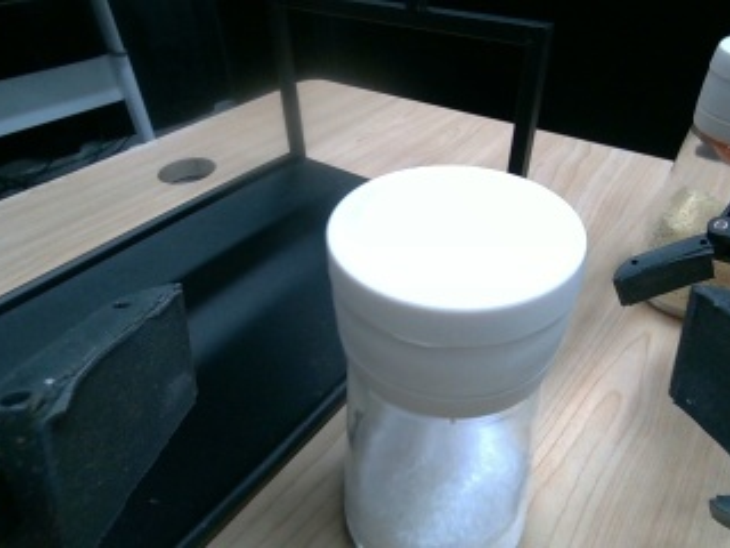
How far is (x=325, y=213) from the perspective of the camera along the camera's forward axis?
35.0cm

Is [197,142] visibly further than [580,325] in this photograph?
Yes

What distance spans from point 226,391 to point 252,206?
0.163 meters

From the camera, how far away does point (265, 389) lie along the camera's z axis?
0.771 feet

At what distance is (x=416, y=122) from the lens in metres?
0.472

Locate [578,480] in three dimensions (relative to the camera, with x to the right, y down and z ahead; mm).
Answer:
(93, 90, 211)

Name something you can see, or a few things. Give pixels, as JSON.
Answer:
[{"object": "jar", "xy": [455, 343]}]

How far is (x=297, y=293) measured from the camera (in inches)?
11.27

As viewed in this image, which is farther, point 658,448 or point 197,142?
point 197,142

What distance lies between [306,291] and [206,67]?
5.442ft

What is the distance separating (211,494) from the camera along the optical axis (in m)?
0.198

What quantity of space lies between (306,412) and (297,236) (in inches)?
5.38

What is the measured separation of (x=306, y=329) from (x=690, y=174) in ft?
0.723

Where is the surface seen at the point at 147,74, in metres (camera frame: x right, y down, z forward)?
(-0.678, -0.623, 1.562)

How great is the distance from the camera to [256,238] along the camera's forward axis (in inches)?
12.86

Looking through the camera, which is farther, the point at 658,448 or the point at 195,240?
the point at 195,240

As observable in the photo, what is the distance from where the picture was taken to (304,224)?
339mm

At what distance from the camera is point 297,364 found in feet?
0.809
